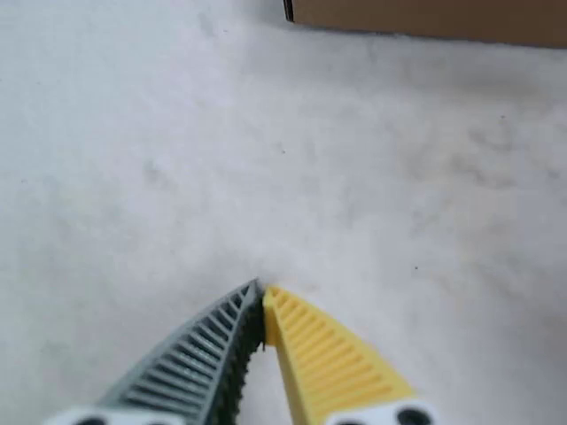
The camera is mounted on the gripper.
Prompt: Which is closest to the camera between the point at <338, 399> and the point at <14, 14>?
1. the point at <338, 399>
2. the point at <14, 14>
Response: 1

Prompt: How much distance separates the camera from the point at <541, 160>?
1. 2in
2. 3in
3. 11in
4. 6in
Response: 4

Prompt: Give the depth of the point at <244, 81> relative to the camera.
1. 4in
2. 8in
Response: 2

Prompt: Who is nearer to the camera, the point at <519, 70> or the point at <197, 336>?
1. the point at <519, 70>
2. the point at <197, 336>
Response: 2

